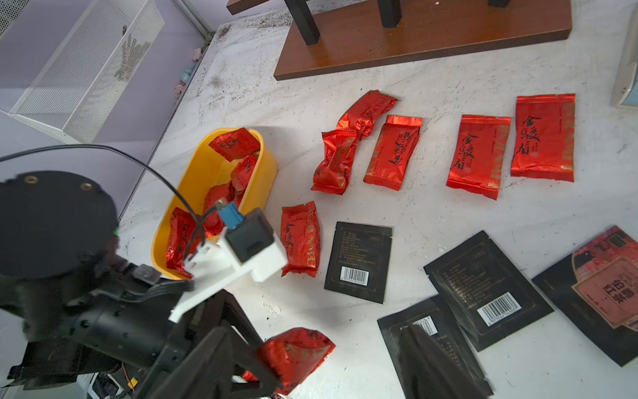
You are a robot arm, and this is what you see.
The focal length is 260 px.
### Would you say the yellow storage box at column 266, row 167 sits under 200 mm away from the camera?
no

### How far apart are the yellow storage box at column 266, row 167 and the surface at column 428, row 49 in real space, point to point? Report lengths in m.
0.308 m

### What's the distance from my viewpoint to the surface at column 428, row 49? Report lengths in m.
0.403 m

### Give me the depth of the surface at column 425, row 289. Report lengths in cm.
30.4 cm

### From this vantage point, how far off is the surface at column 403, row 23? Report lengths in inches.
17.4 in

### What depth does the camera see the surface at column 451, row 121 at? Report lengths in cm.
36.3 cm

